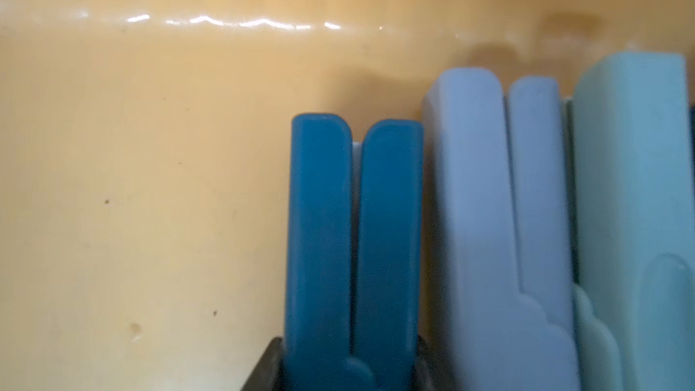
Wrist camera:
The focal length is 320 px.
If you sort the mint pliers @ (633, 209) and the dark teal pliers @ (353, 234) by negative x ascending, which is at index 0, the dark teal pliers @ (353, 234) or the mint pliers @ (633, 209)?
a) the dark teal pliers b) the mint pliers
b
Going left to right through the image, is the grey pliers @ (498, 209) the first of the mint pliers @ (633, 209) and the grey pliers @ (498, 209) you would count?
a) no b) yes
b
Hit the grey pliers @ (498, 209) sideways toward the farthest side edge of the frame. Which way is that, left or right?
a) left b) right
a
